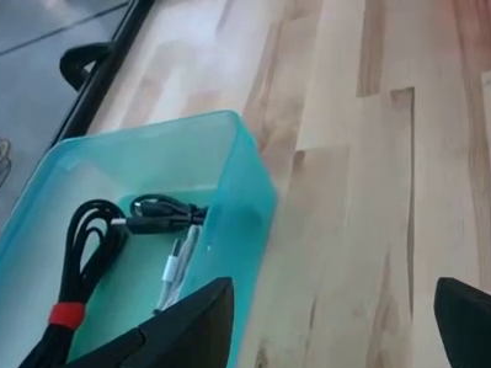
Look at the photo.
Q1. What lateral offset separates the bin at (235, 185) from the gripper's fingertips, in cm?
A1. 5.1 centimeters to the left

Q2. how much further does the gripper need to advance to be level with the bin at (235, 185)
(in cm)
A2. around 14.5 centimeters

